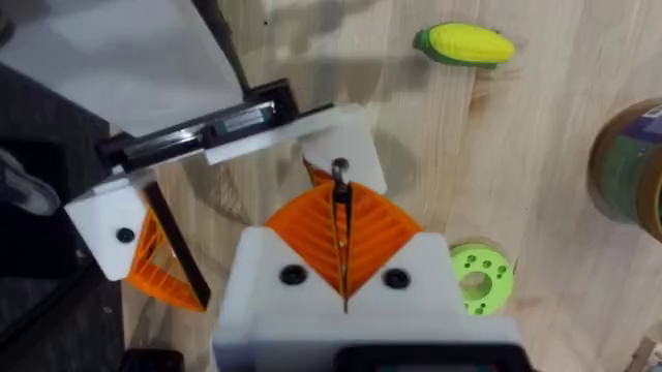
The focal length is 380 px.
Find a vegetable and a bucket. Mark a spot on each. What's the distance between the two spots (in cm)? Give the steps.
Vegetable: at (465, 44), depth ≈ 33.7 cm
Bucket: at (633, 159), depth ≈ 34.1 cm
Gap in the image plane ≈ 18.4 cm
Depth gap = 34.1 - 33.7 = 0.4 cm
Total distance = √(gap in the image plane² + depth gap²) = √(18.4² + 0.4²) = 18.4 cm
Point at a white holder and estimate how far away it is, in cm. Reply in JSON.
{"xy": [357, 128], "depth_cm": 20.6}
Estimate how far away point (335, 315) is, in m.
0.106
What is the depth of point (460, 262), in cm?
41.0
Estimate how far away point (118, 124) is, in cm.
16.5
